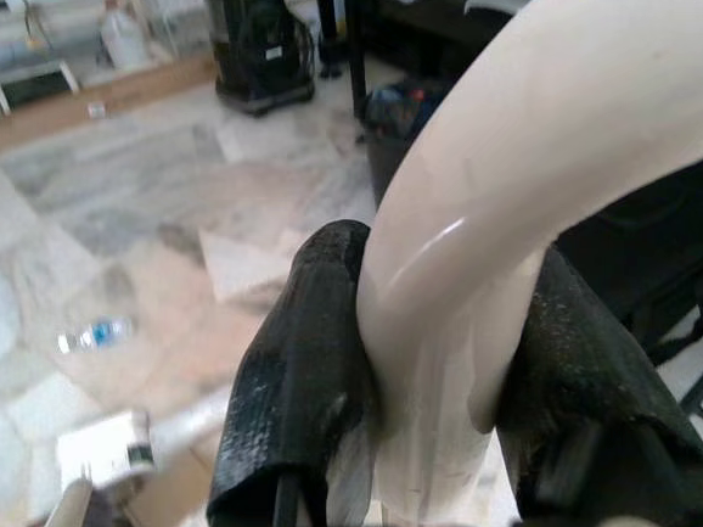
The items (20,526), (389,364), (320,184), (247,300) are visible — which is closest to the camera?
(389,364)

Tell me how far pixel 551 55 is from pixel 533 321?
4.0 centimetres

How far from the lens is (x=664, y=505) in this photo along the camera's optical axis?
0.250 ft

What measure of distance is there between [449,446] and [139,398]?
0.957m

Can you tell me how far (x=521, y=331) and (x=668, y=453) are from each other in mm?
39

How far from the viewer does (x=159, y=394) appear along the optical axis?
0.919m

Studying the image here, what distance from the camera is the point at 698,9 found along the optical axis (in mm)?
60

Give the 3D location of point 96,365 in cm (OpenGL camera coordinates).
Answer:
(-49.4, -19.8, -97.5)

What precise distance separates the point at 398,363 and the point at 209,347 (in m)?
0.971

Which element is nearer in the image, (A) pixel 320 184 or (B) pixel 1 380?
(B) pixel 1 380

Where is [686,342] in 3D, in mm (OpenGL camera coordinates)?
(624, -147, -903)

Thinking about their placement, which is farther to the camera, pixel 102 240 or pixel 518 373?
pixel 102 240

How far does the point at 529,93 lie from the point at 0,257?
1.452 meters

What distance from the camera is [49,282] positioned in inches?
45.27

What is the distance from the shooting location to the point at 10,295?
113.1 cm

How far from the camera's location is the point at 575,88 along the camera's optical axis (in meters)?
0.069

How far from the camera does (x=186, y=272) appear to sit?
1138 mm

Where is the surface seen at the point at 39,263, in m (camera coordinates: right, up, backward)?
(-0.747, 0.000, -1.200)

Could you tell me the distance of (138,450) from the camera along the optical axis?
2.705 ft

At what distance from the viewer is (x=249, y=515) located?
80 mm

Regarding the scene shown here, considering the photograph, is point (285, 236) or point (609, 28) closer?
point (609, 28)

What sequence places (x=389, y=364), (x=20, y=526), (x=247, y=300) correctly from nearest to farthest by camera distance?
(x=389, y=364), (x=20, y=526), (x=247, y=300)
